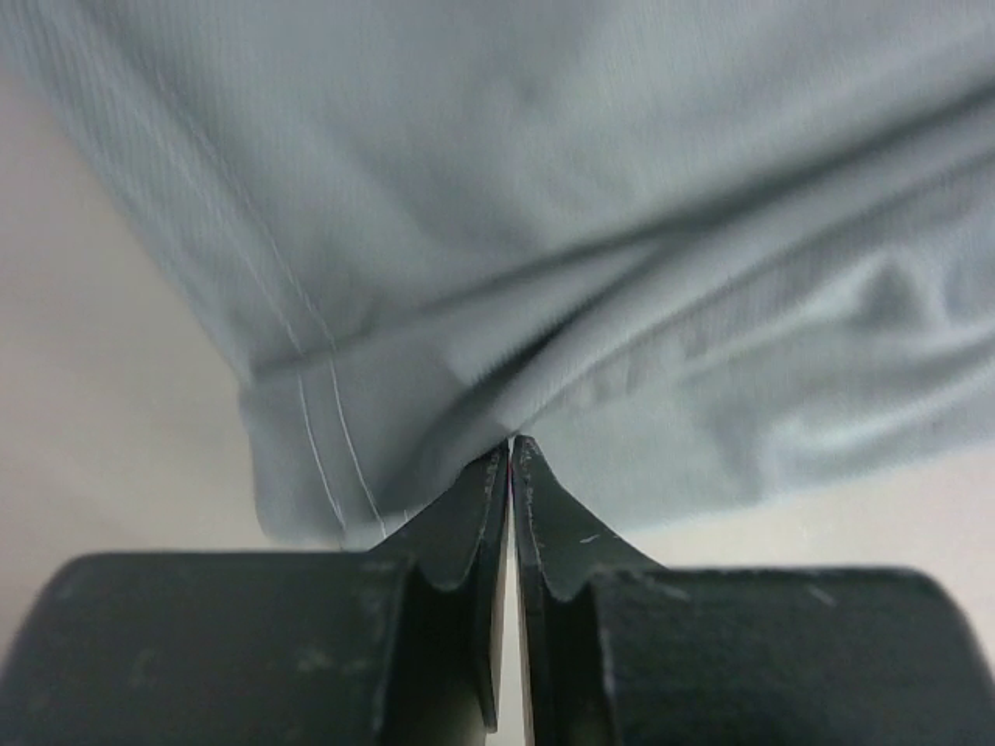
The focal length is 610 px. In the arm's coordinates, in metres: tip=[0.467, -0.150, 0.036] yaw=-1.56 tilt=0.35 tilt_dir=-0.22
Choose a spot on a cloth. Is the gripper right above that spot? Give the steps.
Cloth: at (672, 240)
Where the gripper would land: (505, 420)
Error right in the picture ≈ 0.040 m
Error up in the picture ≈ 0.047 m
Picture right, in the arm's axes = (cos(yaw), sin(yaw)) = (cos(-1.56), sin(-1.56)) = (0.011, -1.000)
Picture up, in the arm's axes = (-sin(yaw), cos(yaw)) = (1.000, 0.011)
Move = error right * picture right + error up * picture up = 0.040 * (0.011, -1.000) + 0.047 * (1.000, 0.011) = (0.047, -0.039) m
Goal = tip + move = (0.467, -0.150) + (0.047, -0.039) = (0.514, -0.189) m
Distance to move = sqrt(0.047^2 + (-0.039)^2) = 0.061 m
Lined up (within 0.02 m)? 0.061 >= 0.02, so no
